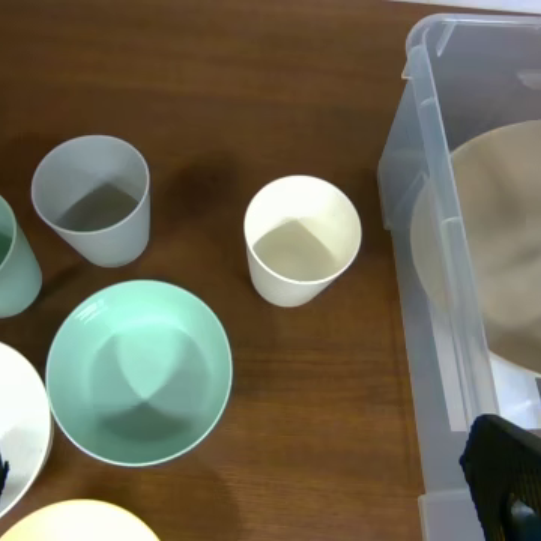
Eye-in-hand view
Prompt: Should a hand pushing the grey cup at (92,175) toward the gripper rest on its right side, camera's view?
Response: no

Prompt: Is a left pan the correct fix for the grey cup at (92,175) being off-centre?
Response: yes

